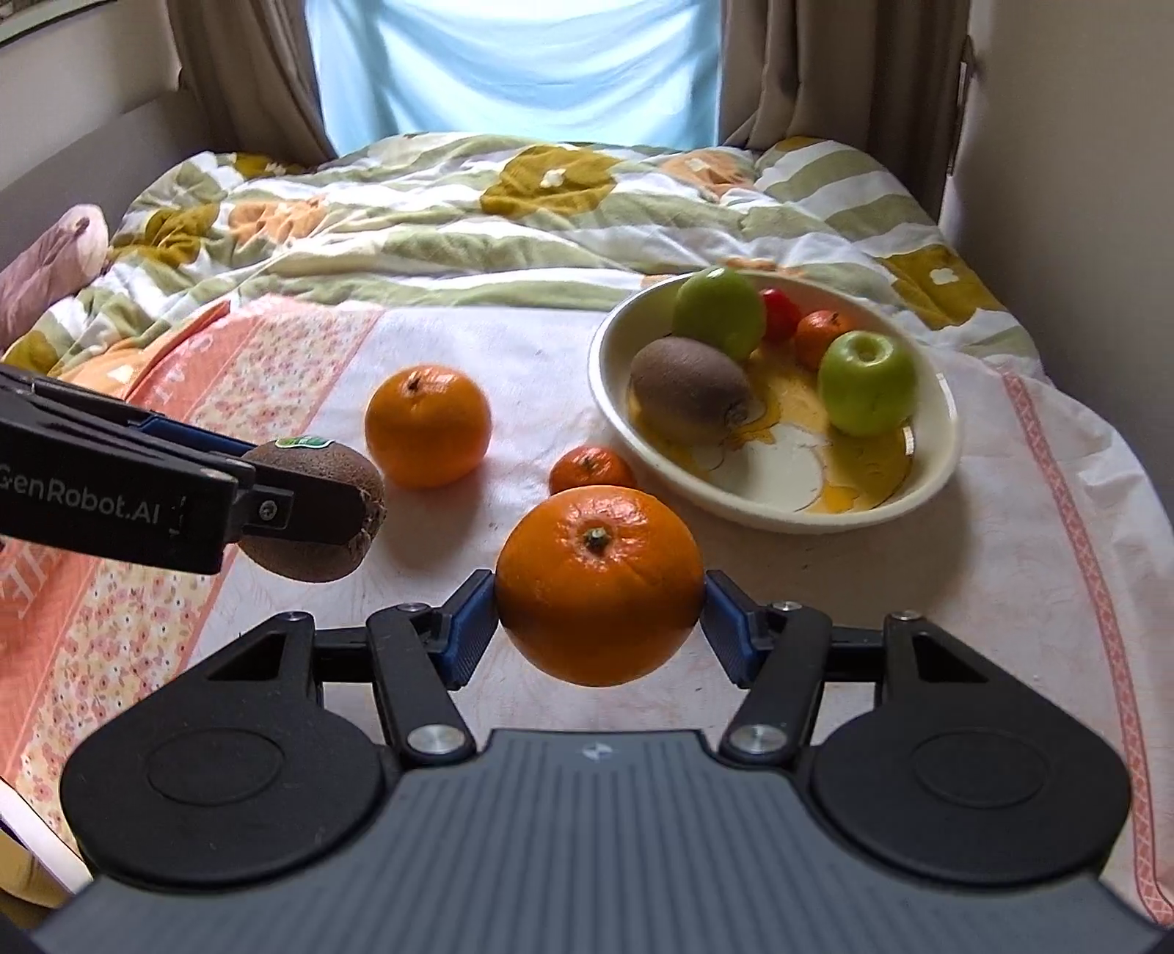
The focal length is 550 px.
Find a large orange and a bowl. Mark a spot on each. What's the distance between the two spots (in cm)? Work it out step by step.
Large orange: pixel (601, 581), depth ~ 11.8 cm
Bowl: pixel (760, 478), depth ~ 25.3 cm
Offset in the image plane ~ 8.0 cm
Depth offset = 25.3 - 11.8 = 13.5 cm
Straight-line distance = sqrt(offset in the image plane**2 + depth offset**2) = sqrt(8.0**2 + 13.5**2) = 15.7 cm
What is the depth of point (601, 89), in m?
1.244
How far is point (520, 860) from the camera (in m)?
0.039
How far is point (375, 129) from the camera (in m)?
1.350
